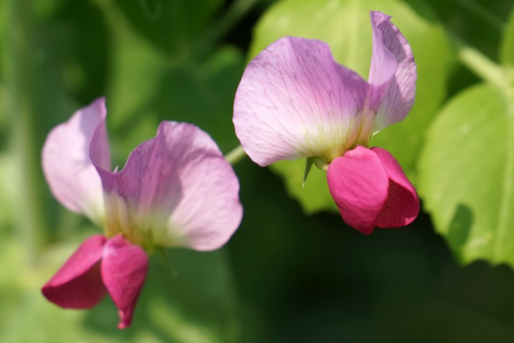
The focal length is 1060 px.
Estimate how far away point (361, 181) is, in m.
0.15
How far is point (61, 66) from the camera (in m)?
0.23
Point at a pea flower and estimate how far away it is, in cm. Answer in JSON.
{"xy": [134, 205], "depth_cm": 16.0}
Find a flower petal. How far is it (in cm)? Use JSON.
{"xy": [175, 191], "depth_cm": 15.8}
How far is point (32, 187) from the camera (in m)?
0.21
